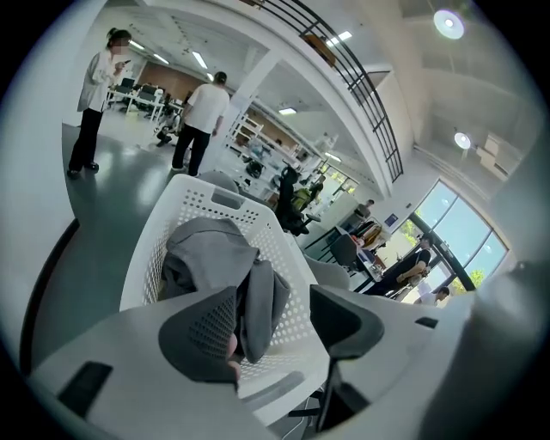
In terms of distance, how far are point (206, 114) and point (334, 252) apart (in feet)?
9.593

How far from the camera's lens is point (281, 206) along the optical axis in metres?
1.760

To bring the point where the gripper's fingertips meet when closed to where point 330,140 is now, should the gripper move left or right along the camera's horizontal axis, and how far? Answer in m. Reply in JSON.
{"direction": "right", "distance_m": 1.250}

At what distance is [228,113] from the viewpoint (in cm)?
168.4

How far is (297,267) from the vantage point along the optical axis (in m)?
0.260

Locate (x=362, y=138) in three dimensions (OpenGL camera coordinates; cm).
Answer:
(206.0, 191.6, -239.1)

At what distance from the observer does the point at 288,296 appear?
0.240 m

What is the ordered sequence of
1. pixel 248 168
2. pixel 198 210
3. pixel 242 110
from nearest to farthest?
pixel 198 210 < pixel 242 110 < pixel 248 168

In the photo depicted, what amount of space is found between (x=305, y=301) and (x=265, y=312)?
0.077 metres

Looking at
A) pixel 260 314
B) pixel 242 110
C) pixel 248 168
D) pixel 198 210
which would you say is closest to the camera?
pixel 260 314

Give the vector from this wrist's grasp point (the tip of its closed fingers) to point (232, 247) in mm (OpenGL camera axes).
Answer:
(-94, -2, -150)

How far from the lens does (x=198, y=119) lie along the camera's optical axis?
1.385 meters

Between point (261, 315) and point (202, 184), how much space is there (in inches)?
11.61

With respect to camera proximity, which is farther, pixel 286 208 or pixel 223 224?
pixel 286 208

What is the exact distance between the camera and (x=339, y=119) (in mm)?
2073

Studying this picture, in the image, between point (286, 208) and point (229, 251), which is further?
point (286, 208)

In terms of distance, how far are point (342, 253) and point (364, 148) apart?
8.628 ft

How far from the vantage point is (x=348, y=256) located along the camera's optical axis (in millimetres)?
1879

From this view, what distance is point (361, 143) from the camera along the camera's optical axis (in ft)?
8.080

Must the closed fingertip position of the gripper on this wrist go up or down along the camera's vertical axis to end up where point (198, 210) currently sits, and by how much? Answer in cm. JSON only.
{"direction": "up", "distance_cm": 7.9}

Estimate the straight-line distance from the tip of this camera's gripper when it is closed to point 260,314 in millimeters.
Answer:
145

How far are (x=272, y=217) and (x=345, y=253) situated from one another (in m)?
2.024

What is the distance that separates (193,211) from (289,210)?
60.40 inches

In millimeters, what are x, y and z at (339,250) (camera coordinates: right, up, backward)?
(1098, -506, -2031)

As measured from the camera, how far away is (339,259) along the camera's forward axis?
2.002 m

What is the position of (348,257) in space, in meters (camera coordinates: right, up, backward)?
(1.196, -0.592, -1.879)
